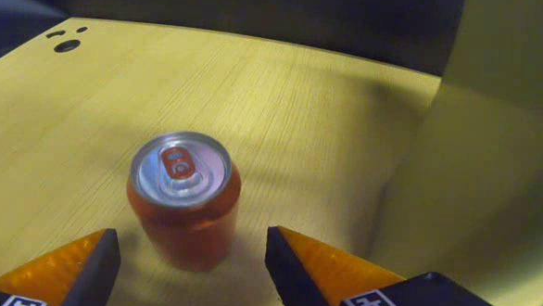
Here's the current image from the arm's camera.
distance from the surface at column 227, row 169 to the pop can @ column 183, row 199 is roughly 2.9 cm
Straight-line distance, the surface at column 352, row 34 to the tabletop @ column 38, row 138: 46.1 cm.
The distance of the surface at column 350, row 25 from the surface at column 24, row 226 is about 48.8 cm.
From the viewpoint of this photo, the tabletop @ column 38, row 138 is 27.9 cm away.
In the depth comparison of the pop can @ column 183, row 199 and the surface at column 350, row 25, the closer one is the pop can @ column 183, row 199.
